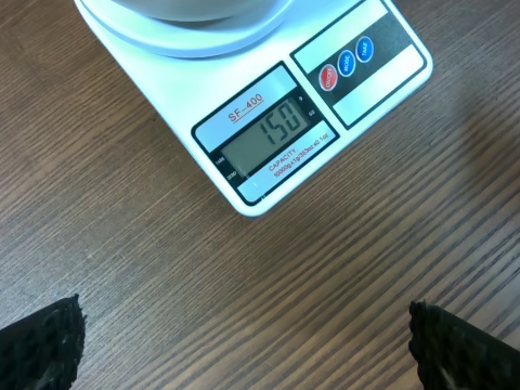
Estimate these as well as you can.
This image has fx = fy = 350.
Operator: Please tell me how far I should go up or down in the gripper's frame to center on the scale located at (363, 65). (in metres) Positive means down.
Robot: -0.050
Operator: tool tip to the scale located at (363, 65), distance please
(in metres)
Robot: 0.170
